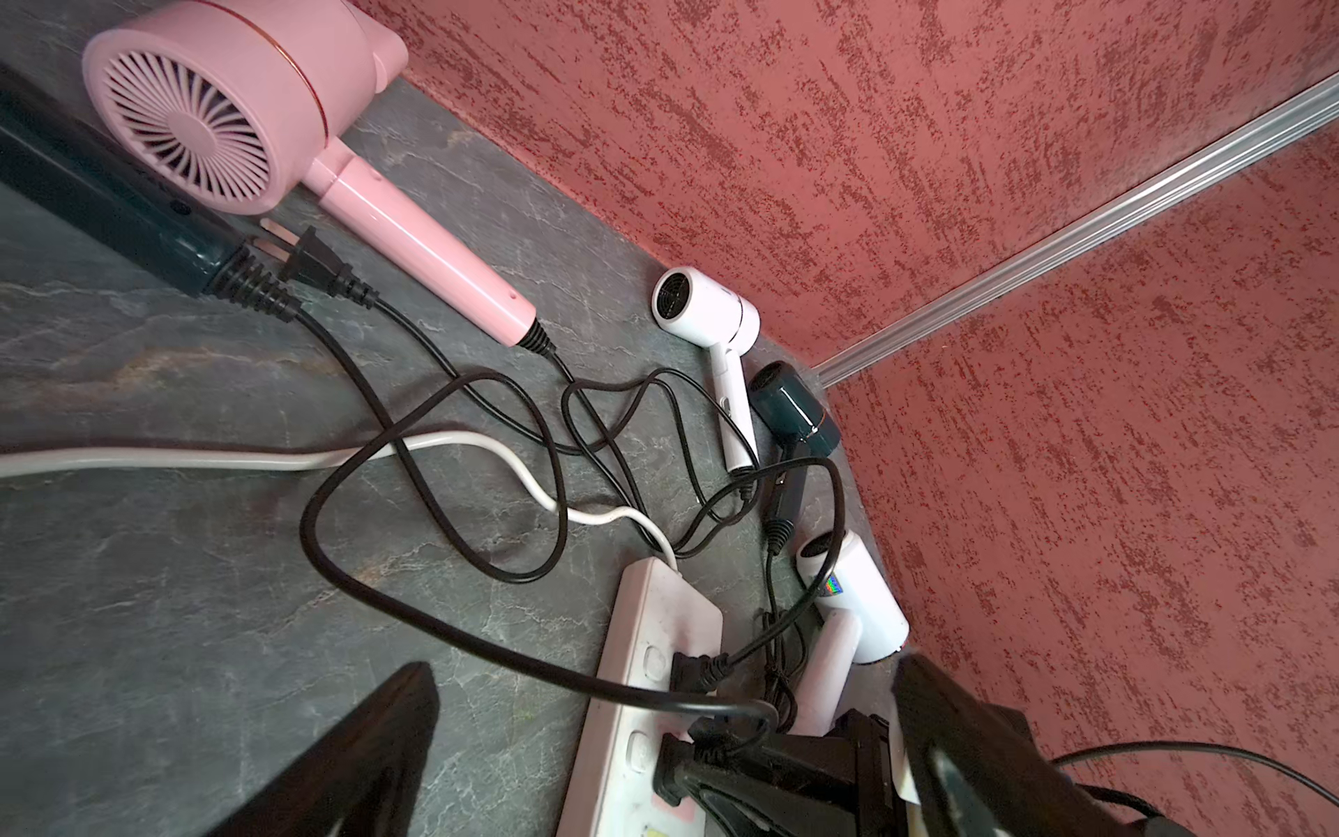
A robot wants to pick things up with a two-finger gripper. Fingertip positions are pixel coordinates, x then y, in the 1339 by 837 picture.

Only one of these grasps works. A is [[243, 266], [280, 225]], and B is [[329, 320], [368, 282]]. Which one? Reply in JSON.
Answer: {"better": "B", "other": "blocked"}

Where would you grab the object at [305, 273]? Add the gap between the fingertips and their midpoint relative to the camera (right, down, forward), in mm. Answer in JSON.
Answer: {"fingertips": [[356, 331], [381, 290]], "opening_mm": 33, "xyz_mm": [-161, -54, 256]}

